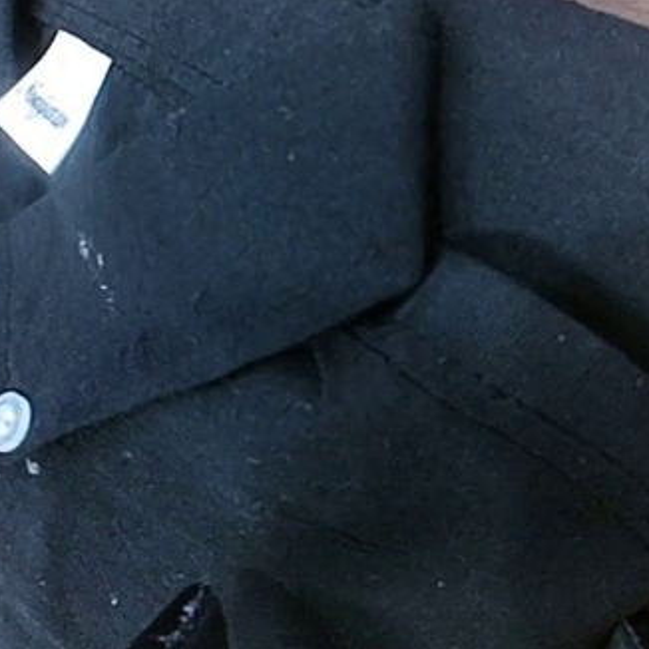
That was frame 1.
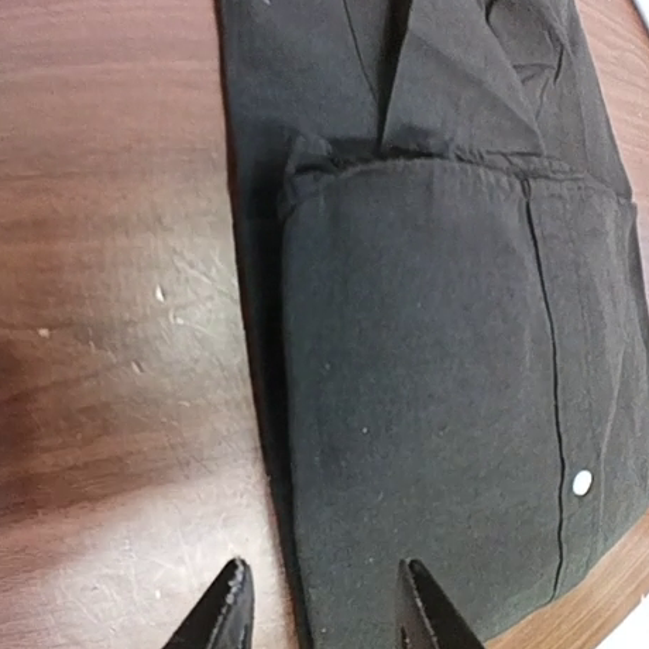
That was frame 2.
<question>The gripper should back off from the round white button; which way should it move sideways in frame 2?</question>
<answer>Left</answer>
